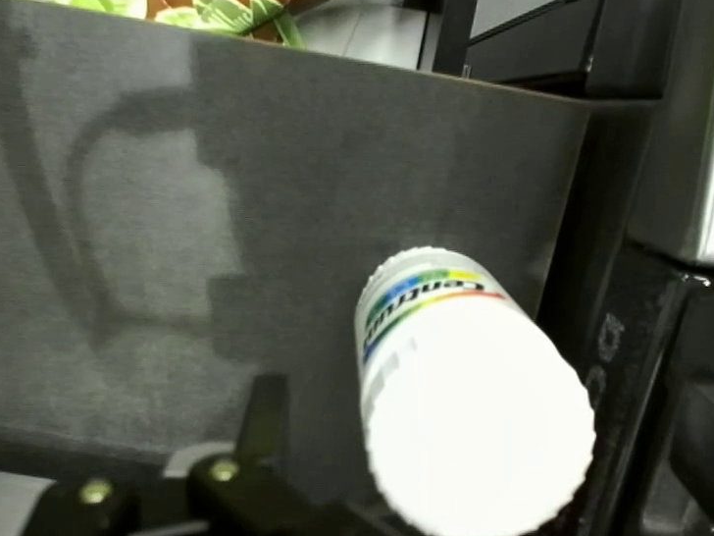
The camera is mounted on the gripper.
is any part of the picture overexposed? yes, the end of the bottle closest to the camera is blown out to pure white.
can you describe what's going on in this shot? a white bottle with a rainbow-striped label is in front of a plain dark grey surface, with shadows falling across the left side. black equipment runs down the right edge and more dark parts show at the bottom. a bit of green and cream leafy stuff peeks in at the top left.
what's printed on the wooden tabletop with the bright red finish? there's no bright red tabletop here, the big flat surface is dark grey and looks plain.
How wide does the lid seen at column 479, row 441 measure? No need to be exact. 2 inches
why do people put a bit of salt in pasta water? it seasons the pasta while it cooks so it doesn't taste bland.
